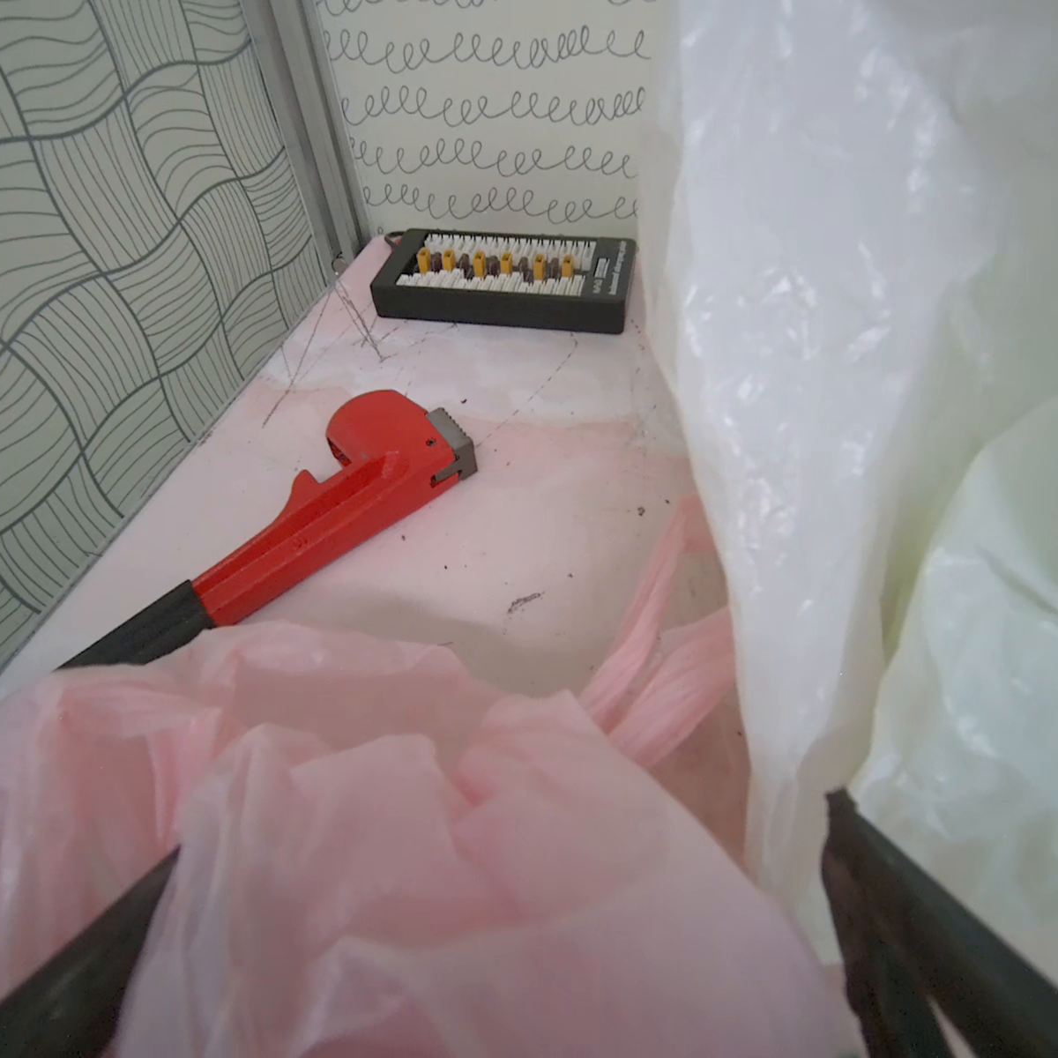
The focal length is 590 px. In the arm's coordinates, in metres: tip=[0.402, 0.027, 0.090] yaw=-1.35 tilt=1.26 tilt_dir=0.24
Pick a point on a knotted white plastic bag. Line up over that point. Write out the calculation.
Knotted white plastic bag: at (980, 459)
Where the gripper would land: (548, 957)
Gap right in the image ≈ 0.078 m
Gap up in the image ≈ 0.044 m
Image right, in the arm's axes = (cos(yaw), sin(yaw)) = (cos(-1.35), sin(-1.35)) = (0.219, -0.976)
Image up, in the arm's axes = (-sin(yaw), cos(yaw)) = (0.976, 0.219)
Move = gap right × image right + gap up × image up = 0.078 × (0.219, -0.976) + 0.044 × (0.976, 0.219) = (0.060, -0.066) m
Target = tip + move = (0.402, 0.027) + (0.060, -0.066) = (0.462, -0.039) m
Length of the move = √(0.060² + (-0.066)²) = 0.089 m
Lined up to begin with (within 0.02 m)? 0.089 ≥ 0.02, so no
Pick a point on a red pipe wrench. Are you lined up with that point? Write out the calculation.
Red pipe wrench: at (356, 495)
Where the gripper would land: (548, 957)
Gap right in the image ≈ -0.071 m
Gap up in the image ≈ 0.138 m
Image right, in the arm's axes = (cos(yaw), sin(yaw)) = (cos(-1.35), sin(-1.35)) = (0.219, -0.976)
Image up, in the arm's axes = (-sin(yaw), cos(yaw)) = (0.976, 0.219)
Move = gap right × image right + gap up × image up = -0.071 × (0.219, -0.976) + 0.138 × (0.976, 0.219) = (0.119, 0.100) m
Target = tip + move = (0.402, 0.027) + (0.119, 0.100) = (0.521, 0.127) m
Length of the move = √(0.119² + 0.100²) = 0.155 m
Lined up (within 0.02 m)? 0.155 ≥ 0.02, so no
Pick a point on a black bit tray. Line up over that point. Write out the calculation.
Black bit tray: at (502, 274)
Where the gripper would land: (548, 957)
Gap right in the image ≈ -0.017 m
Gap up in the image ≈ 0.289 m
Image right, in the arm's axes = (cos(yaw), sin(yaw)) = (cos(-1.35), sin(-1.35)) = (0.219, -0.976)
Image up, in the arm's axes = (-sin(yaw), cos(yaw)) = (0.976, 0.219)
Move = gap right × image right + gap up × image up = -0.017 × (0.219, -0.976) + 0.289 × (0.976, 0.219) = (0.278, 0.080) m
Target = tip + move = (0.402, 0.027) + (0.278, 0.080) = (0.680, 0.107) m
Length of the move = √(0.278² + 0.080²) = 0.289 m
Lined up to begin with (within 0.02 m)? 0.289 ≥ 0.02, so no
